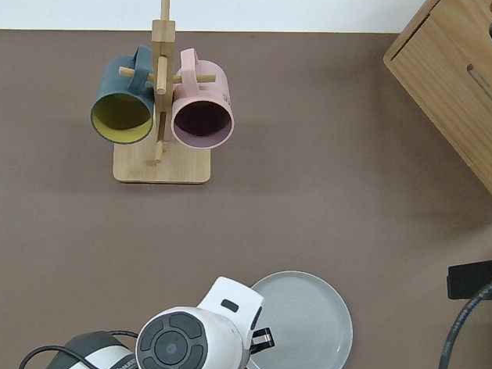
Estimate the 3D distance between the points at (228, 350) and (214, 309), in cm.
10.1
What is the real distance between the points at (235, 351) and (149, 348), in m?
0.129
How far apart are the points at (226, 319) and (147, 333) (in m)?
0.134
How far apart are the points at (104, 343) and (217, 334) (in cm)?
13.6
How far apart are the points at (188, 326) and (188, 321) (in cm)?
0.5
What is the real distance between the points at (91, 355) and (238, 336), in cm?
16.6
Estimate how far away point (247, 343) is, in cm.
63.8
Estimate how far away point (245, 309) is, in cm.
64.6
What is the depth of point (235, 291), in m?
0.658
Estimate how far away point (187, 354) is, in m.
0.504
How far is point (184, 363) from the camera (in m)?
0.502
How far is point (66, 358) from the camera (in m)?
0.572
